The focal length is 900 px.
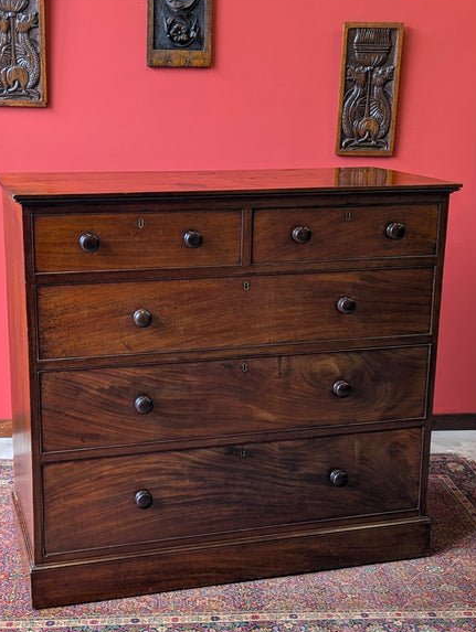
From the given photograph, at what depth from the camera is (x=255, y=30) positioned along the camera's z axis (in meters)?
3.26

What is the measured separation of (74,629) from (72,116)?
180 cm

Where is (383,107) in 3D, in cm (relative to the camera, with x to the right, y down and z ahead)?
(54, -78, 338)

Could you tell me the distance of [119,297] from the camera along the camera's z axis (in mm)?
2278

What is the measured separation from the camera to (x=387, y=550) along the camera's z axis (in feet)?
8.78

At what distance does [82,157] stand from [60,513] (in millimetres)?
1436

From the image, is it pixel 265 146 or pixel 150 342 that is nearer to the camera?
pixel 150 342

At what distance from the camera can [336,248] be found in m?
2.44

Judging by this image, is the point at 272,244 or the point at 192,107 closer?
the point at 272,244

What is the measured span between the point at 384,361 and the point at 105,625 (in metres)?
1.05

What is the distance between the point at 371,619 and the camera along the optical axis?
236 cm

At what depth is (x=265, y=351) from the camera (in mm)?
2439

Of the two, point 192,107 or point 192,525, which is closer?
point 192,525

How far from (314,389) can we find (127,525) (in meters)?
0.63

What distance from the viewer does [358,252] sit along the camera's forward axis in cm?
246

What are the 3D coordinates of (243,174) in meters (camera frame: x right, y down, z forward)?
(0.02, -0.42, 2.69)

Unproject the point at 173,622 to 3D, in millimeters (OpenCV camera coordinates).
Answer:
(-166, 798, 2313)

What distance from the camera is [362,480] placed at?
8.62 feet

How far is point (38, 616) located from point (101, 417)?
55cm

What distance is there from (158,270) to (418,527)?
1.13m

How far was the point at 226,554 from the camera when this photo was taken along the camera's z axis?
2507 millimetres
